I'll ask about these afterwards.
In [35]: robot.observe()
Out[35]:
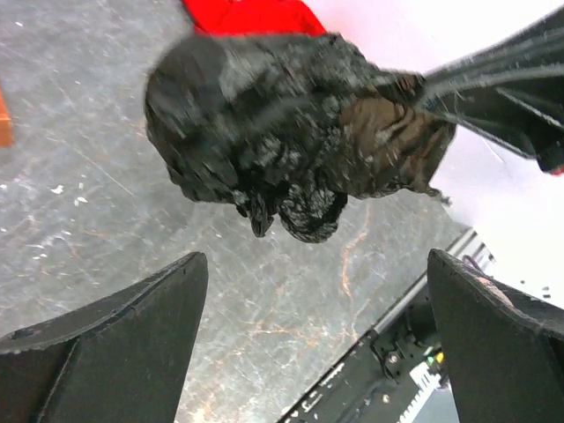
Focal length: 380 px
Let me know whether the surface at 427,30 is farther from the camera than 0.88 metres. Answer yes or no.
no
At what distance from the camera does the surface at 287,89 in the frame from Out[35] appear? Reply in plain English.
About 0.157 metres from the camera.
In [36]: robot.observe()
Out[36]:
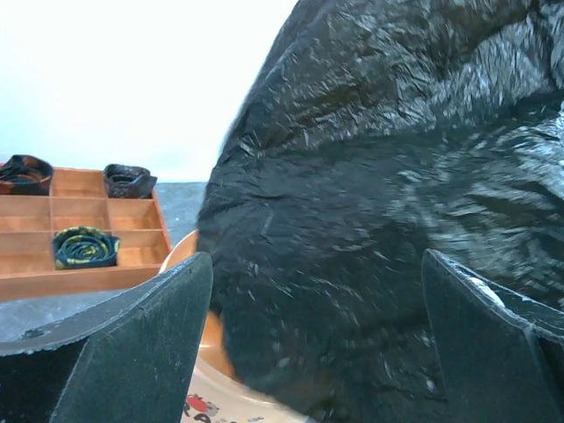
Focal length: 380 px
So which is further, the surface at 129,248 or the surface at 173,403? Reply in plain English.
It would be the surface at 129,248.
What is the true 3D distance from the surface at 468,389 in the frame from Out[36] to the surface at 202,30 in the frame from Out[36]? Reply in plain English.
That's roughly 0.787 metres.
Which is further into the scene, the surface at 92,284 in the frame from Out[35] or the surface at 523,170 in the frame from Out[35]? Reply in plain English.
Farther: the surface at 523,170 in the frame from Out[35]
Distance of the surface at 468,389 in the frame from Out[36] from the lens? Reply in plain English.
Somewhere near 0.098 metres.
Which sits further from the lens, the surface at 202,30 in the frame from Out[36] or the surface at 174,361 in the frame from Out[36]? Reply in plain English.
My answer is the surface at 202,30 in the frame from Out[36].
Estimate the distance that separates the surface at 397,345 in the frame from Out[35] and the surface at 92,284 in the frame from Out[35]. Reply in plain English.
roughly 0.404 metres
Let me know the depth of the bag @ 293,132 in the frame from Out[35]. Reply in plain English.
Approximately 0.165 metres.
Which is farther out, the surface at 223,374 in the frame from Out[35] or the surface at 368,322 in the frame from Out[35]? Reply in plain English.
The surface at 368,322 in the frame from Out[35] is further away.
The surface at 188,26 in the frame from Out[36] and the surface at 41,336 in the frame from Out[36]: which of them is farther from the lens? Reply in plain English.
I'd go with the surface at 188,26 in the frame from Out[36].
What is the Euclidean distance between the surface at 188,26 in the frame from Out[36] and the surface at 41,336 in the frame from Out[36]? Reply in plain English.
It's about 0.760 metres.
